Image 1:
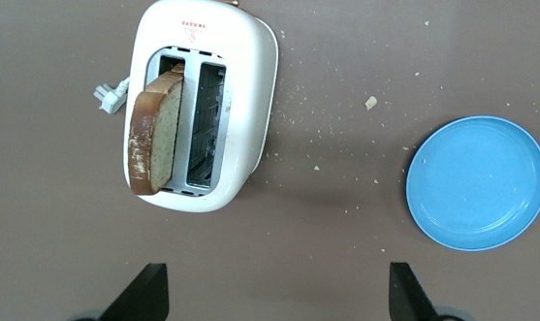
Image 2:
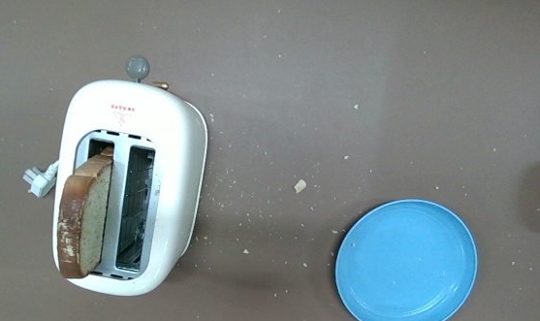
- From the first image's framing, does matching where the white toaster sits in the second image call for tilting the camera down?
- No.
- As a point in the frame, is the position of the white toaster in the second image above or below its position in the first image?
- Below.
